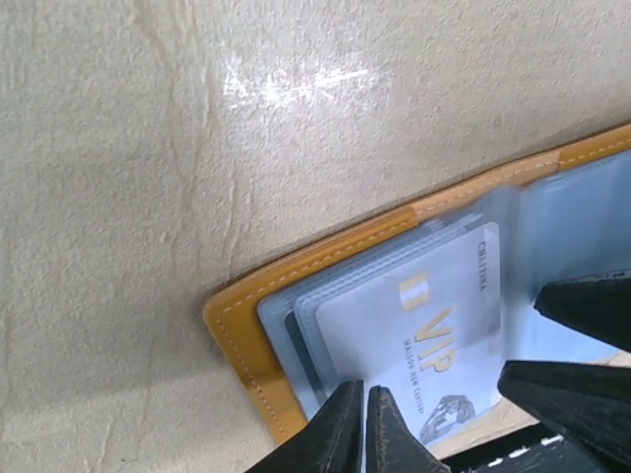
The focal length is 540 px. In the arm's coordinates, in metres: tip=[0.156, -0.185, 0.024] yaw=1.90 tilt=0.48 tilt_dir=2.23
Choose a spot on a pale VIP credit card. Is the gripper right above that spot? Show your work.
Pale VIP credit card: at (410, 328)
Where the gripper would land: (353, 373)
Gap right in the image ≈ 0.018 m
Gap up in the image ≈ 0.010 m
Image right, in the arm's axes = (cos(yaw), sin(yaw)) = (cos(1.90), sin(1.90)) = (-0.323, 0.946)
Image up, in the arm's axes = (-sin(yaw), cos(yaw)) = (-0.946, -0.323)
Move = gap right × image right + gap up × image up = 0.018 × (-0.323, 0.946) + 0.010 × (-0.946, -0.323) = (-0.015, 0.014) m
Goal = tip + move = (0.156, -0.185) + (-0.015, 0.014) = (0.141, -0.171) m
Distance to move = √((-0.015)² + 0.014²) = 0.021 m
Lined up (within 0.02 m)? 0.021 ≥ 0.02, so no
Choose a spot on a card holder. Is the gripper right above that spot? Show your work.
Card holder: at (231, 318)
Where the gripper would land: (353, 373)
Gap right in the image ≈ -0.029 m
Gap up in the image ≈ 0.028 m
Image right, in the arm's axes = (cos(yaw), sin(yaw)) = (cos(1.90), sin(1.90)) = (-0.323, 0.946)
Image up, in the arm's axes = (-sin(yaw), cos(yaw)) = (-0.946, -0.323)
Move = gap right × image right + gap up × image up = -0.029 × (-0.323, 0.946) + 0.028 × (-0.946, -0.323) = (-0.017, -0.036) m
Goal = tip + move = (0.156, -0.185) + (-0.017, -0.036) = (0.139, -0.221) m
Distance to move = √((-0.017)² + (-0.036)²) = 0.040 m
Lined up (within 0.02 m)? 0.040 ≥ 0.02, so no
